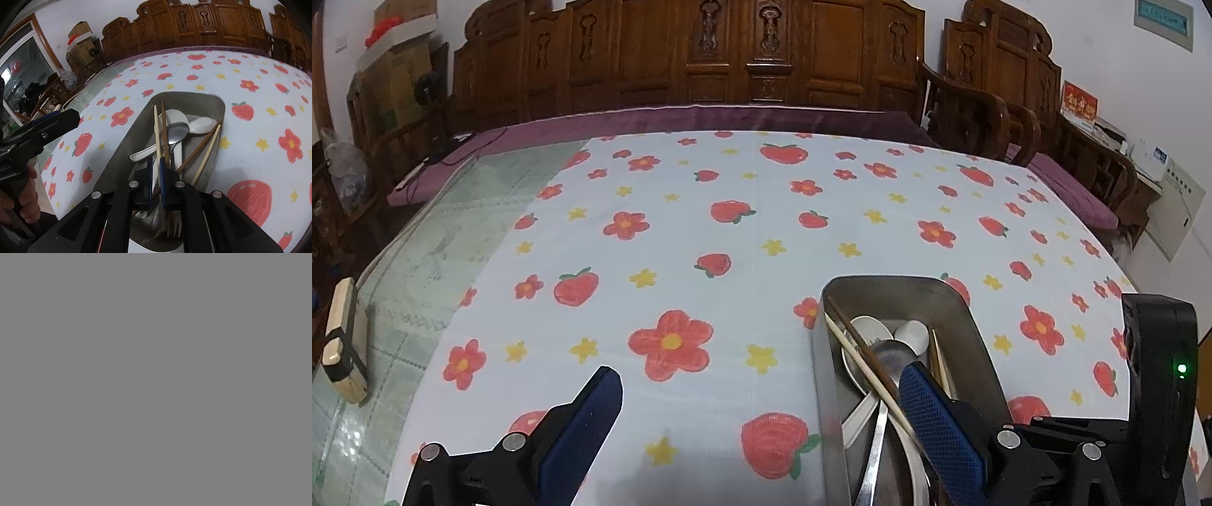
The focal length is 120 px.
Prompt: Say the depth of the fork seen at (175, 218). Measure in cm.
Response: Approx. 11.4 cm.

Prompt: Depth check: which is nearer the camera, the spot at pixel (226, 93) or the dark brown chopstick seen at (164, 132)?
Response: The dark brown chopstick seen at (164, 132).

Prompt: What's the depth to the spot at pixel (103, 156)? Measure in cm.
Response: Approx. 23.3 cm.

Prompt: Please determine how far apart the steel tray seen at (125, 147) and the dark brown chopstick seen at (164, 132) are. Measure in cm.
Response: Approx. 6.1 cm.

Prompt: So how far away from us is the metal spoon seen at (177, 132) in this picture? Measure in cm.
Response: Approx. 17.4 cm.

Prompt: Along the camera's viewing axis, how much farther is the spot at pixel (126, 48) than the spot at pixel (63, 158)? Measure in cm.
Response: Approx. 99.8 cm.

